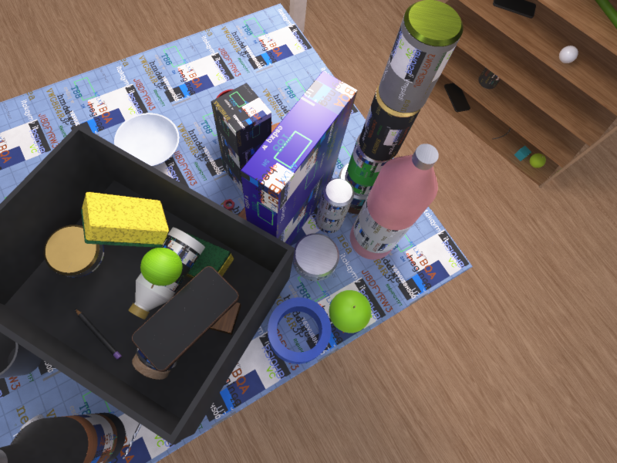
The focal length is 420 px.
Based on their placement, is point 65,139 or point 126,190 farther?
point 126,190

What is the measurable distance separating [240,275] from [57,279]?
12.54 inches

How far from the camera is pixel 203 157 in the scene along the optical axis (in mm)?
862

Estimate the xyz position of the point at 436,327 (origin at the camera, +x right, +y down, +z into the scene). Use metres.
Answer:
(0.471, 0.352, 1.551)

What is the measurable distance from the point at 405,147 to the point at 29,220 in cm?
147.9

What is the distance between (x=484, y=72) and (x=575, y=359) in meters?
1.162

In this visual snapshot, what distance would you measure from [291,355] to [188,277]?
0.236 meters

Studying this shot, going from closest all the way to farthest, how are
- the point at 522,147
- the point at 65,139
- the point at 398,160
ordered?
the point at 398,160 → the point at 65,139 → the point at 522,147

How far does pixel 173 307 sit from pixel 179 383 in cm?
14.7

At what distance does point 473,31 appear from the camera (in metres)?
1.674

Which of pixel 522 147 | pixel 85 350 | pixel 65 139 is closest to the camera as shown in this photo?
pixel 65 139

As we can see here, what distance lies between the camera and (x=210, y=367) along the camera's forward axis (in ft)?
2.346

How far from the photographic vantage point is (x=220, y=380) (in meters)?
0.625

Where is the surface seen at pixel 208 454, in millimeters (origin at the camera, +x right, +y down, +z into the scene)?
(-316, 704, 1338)

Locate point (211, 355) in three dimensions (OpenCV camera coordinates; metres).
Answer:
(-0.165, 0.211, 0.722)

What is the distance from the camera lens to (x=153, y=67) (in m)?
0.933

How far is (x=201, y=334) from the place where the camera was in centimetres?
63.1

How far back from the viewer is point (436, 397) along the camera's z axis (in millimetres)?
1462

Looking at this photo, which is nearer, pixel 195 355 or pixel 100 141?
pixel 100 141

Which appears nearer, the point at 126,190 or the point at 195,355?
the point at 195,355

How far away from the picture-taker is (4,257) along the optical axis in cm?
66.4

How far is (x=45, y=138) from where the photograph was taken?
33.34 inches

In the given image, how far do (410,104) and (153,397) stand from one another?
1.959 feet
